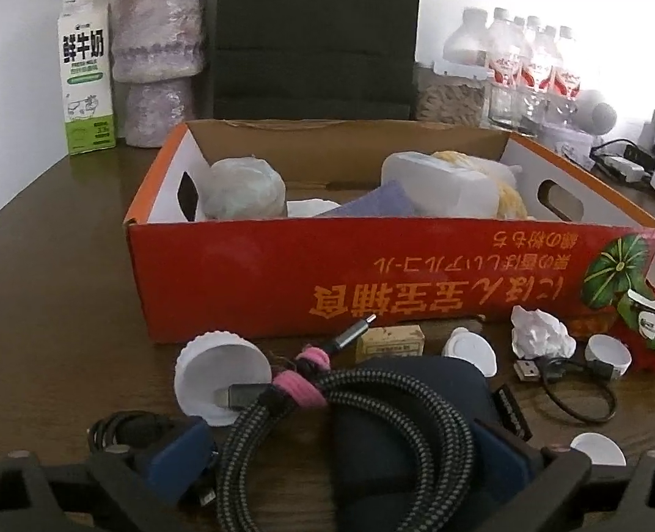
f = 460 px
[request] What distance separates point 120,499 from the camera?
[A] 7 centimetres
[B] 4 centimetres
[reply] [A]
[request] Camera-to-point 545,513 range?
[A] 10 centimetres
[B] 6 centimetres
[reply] [B]
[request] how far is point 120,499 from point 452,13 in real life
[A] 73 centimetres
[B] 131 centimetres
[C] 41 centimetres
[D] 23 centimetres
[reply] [A]
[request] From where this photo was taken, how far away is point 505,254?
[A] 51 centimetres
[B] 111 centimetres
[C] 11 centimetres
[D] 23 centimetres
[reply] [D]
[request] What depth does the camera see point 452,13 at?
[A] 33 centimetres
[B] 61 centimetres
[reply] [B]
